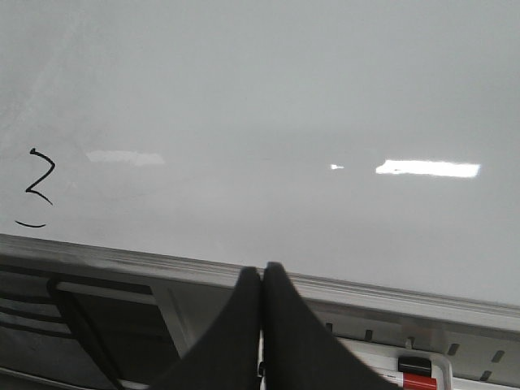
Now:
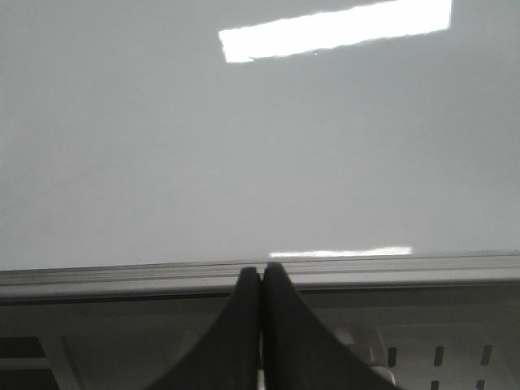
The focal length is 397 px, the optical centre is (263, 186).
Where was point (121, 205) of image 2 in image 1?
[228, 211]
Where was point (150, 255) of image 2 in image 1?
[253, 260]
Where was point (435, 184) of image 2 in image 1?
out of view
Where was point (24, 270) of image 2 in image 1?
[146, 253]
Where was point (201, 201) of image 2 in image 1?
[301, 219]
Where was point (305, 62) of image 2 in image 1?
[429, 90]
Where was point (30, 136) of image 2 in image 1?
[147, 134]
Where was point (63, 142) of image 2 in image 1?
[177, 144]
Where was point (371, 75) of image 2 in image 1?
[501, 115]
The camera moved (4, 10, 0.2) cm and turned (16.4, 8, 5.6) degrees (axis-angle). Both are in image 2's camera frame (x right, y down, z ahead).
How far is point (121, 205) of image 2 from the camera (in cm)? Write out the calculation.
Match in image 1: (228, 211)
Lens distortion: small
Corrected for the turn = (228, 211) rotated by (-16.4, -8, -5.6) degrees = (175, 339)
Shift in y = 339 − 205 = 134 px
Pixels from centre = 339 − 186 = 153 px
Depth = (focal length × move down − pixels from centre × move ahead) ÷ shift = (397 × 10 − 153 × 0.2) ÷ 134 = (3970 − 30.6) ÷ 134 = 3939.4 ÷ 134 = 29.4 cm
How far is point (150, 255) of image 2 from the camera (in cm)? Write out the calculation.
Match in image 1: (253, 260)
Lens distortion: small
Corrected for the turn = (253, 260) rotated by (-16.4, -8, -5.6) degrees = (207, 393)
Shift in y = 393 − 255 = 138 px
Pixels from centre = 393 − 186 = 207 px
Depth = (focal length × move down − pixels from centre × move ahead) ÷ shift = (397 × 10 − 207 × 0.2) ÷ 138 = (3970 − 41.4) ÷ 138 = 3928.6 ÷ 138 = 28.5 cm
